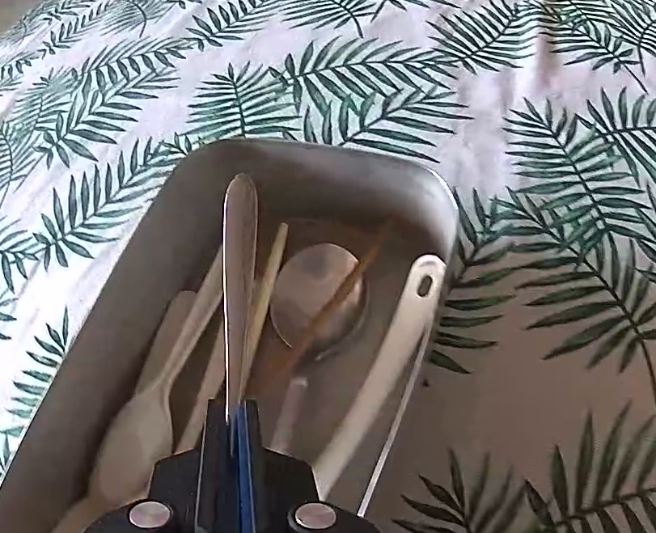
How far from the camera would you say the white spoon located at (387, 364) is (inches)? 7.8
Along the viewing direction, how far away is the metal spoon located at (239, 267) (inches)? 5.8
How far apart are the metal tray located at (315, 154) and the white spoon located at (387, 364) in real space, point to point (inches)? 3.6
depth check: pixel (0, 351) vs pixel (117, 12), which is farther pixel (117, 12)
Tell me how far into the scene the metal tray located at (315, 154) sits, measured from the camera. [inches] 8.1
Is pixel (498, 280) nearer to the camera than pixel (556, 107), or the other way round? pixel (498, 280)
